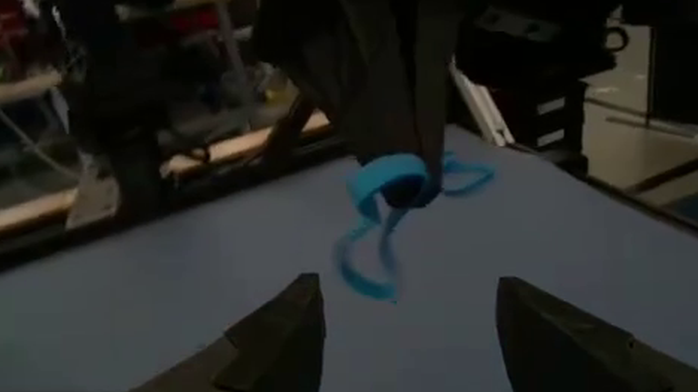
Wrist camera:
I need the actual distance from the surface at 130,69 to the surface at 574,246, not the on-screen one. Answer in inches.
Around 16.6 inches.

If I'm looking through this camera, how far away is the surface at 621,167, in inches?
Around 79.9 inches.

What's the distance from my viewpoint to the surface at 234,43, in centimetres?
Around 260.0 centimetres.

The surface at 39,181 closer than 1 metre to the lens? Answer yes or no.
No.

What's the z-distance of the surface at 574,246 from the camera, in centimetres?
Around 34.2 centimetres.

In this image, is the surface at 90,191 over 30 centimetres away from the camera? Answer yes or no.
Yes.

